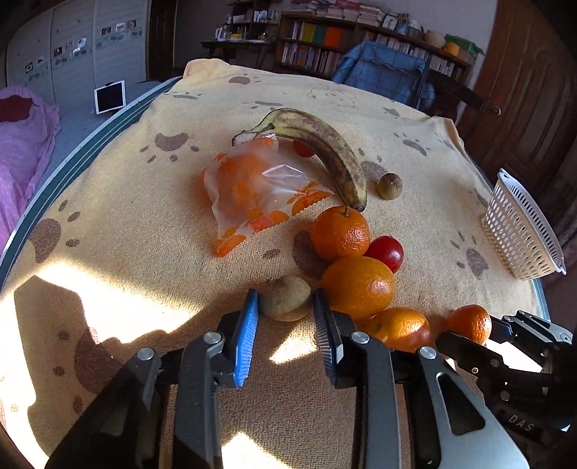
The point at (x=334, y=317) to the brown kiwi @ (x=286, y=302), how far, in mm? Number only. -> 29
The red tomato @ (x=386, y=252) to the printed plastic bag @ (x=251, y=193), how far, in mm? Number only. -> 94
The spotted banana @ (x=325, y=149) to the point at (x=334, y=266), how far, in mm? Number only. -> 117
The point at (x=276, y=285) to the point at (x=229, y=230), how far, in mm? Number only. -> 44
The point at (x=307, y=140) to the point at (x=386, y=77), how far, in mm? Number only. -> 1311
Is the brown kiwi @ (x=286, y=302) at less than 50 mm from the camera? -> no
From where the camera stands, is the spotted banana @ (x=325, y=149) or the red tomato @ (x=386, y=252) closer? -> red tomato
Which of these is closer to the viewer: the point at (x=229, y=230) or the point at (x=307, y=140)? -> point at (x=229, y=230)
